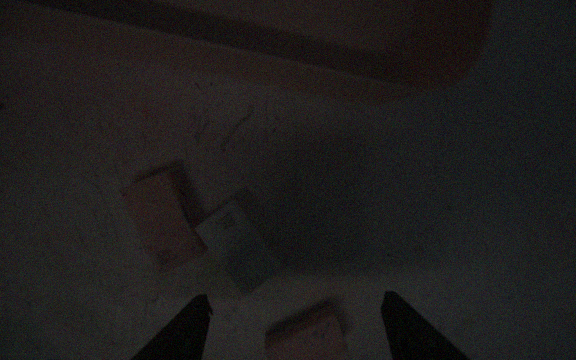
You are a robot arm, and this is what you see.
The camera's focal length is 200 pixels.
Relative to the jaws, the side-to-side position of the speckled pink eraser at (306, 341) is 1 cm to the right.
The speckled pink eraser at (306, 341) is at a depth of 12 cm.
